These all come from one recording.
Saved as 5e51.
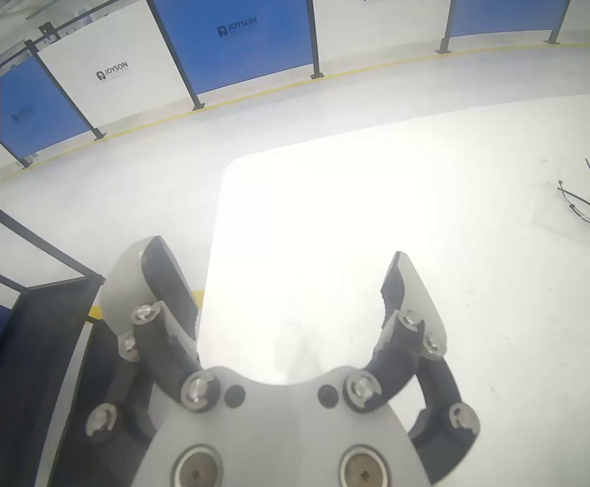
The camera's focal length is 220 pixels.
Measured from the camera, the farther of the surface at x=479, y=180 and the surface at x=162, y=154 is the surface at x=162, y=154.
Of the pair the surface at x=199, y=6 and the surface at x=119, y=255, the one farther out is the surface at x=199, y=6.
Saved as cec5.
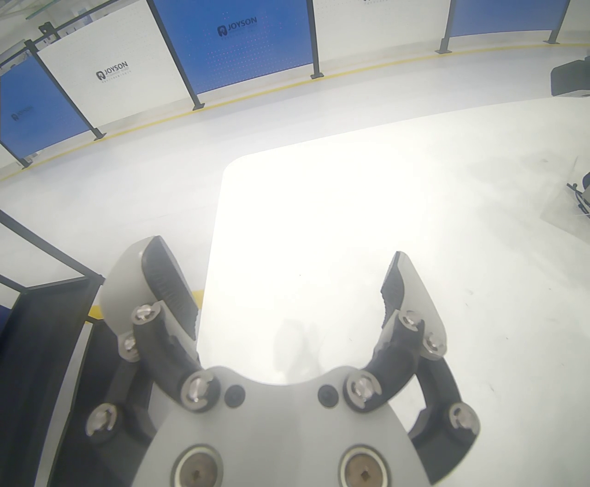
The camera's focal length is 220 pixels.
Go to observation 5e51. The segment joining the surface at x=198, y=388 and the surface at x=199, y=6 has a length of 3053 millimetres.
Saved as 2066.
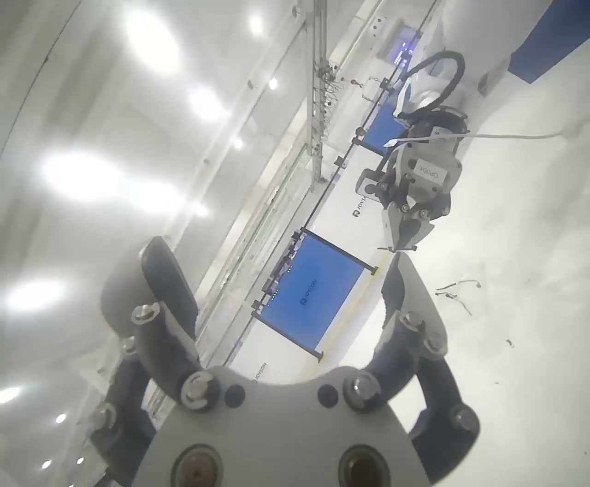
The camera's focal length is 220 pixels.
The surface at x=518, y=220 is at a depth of 292 millimetres.
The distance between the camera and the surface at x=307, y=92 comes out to 5560 millimetres.
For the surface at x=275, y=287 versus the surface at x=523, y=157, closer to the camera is the surface at x=523, y=157.
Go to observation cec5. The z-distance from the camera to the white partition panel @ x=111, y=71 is 2250 millimetres.
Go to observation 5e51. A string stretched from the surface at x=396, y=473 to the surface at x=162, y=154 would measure 2578 millimetres.
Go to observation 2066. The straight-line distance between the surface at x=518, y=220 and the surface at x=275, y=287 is 3098 millimetres.
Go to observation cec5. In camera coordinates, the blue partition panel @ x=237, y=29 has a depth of 2096 millimetres.
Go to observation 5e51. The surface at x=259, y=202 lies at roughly 370 millimetres from the camera.
